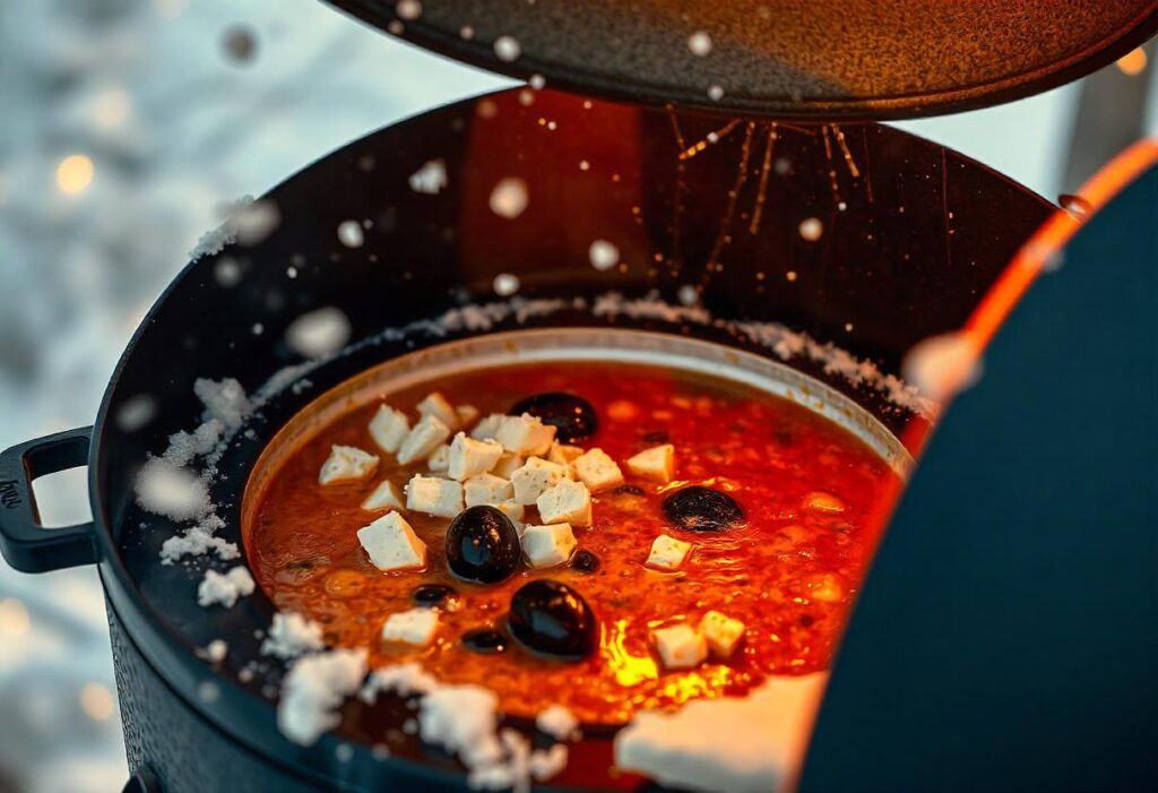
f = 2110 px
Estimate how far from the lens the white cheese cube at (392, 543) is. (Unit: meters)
0.519
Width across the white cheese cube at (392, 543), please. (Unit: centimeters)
1.8
